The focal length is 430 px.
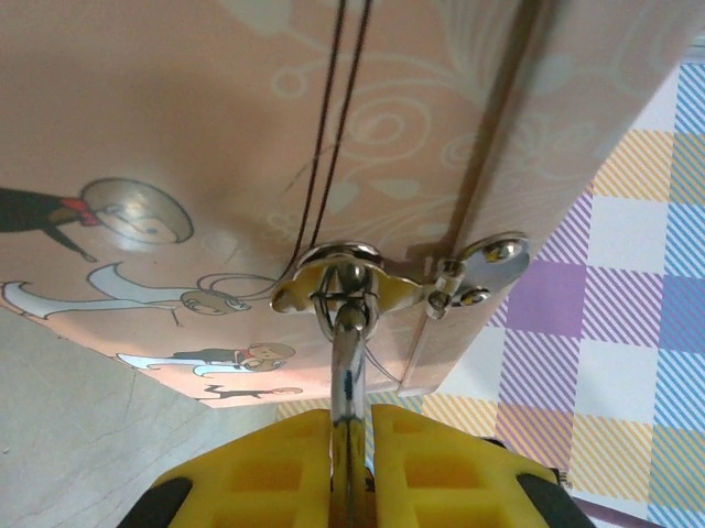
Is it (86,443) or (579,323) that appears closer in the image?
(86,443)

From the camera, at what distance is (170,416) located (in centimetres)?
22.6

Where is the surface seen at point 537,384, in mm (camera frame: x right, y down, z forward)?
(227, 142, 512)

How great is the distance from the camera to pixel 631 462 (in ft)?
1.618

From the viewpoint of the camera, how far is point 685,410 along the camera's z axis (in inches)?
19.42

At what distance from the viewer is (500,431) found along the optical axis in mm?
510

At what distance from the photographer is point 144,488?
0.208m

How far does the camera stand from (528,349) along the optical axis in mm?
517

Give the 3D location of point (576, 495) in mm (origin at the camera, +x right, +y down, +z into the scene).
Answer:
(267, 267, 496)

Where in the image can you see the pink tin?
(165, 88)

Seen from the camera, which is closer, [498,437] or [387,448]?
[387,448]

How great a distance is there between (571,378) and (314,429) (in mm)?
521

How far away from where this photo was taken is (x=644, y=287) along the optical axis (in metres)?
0.512

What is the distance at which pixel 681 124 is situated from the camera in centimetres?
52.6

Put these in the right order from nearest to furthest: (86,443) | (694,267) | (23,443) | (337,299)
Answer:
(337,299)
(23,443)
(86,443)
(694,267)

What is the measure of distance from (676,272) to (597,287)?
0.094 m

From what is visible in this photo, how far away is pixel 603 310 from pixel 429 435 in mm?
528

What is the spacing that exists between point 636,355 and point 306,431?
55.8 cm
